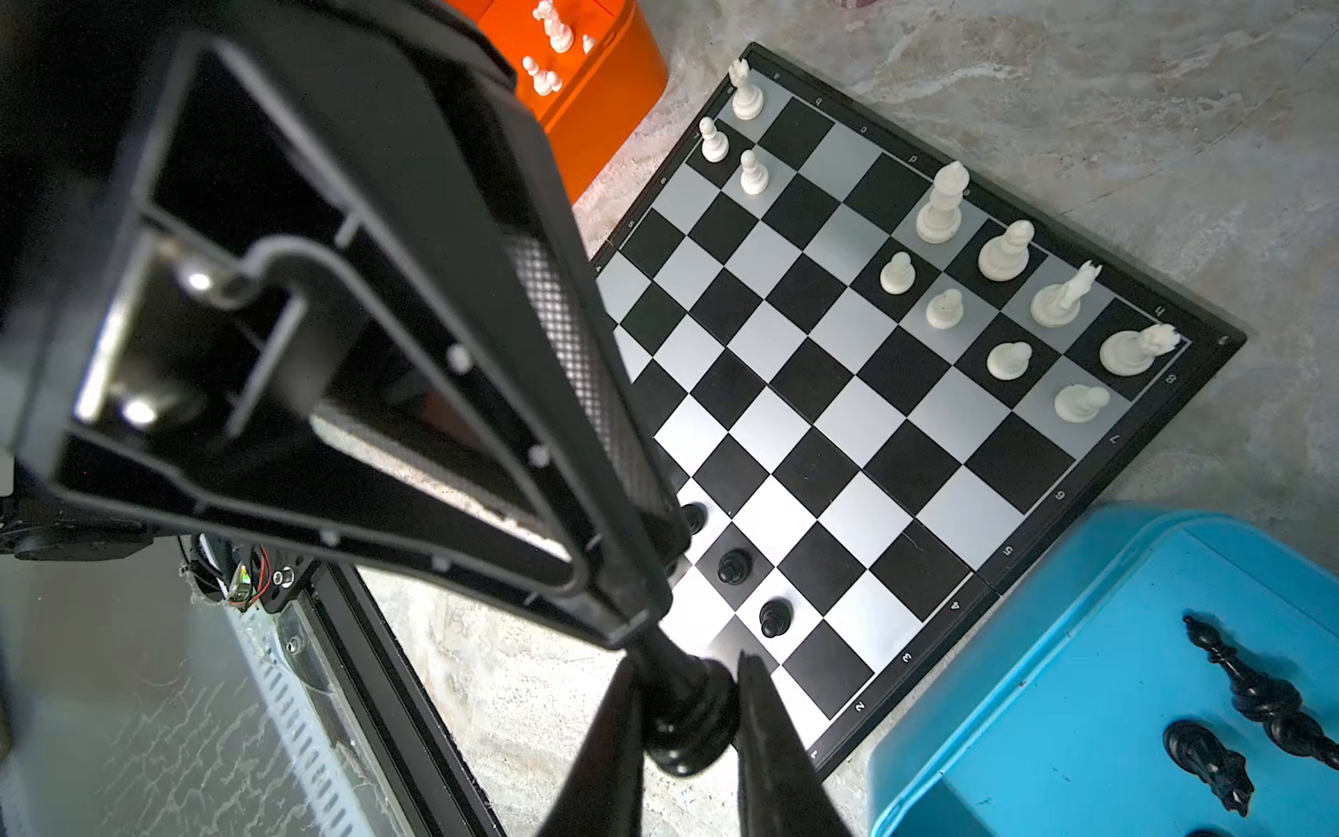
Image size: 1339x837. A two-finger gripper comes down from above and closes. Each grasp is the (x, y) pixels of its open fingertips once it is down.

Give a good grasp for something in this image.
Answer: [[1098, 383], [1162, 322]]

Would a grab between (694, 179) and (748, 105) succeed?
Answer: No

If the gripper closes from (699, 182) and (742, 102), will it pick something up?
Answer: No

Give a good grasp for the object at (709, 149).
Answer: [[695, 137], [734, 155]]

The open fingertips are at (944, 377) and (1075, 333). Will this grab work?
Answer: No

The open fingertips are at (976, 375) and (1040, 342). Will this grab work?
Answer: Yes

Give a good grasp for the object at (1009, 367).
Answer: [[988, 312], [1032, 409]]

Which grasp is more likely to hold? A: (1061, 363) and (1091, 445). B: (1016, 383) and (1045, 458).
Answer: A

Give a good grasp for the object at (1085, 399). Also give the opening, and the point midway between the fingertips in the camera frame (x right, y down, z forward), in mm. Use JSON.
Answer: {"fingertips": [[1043, 359], [1117, 451]], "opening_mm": 45, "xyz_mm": [169, -3, 204]}

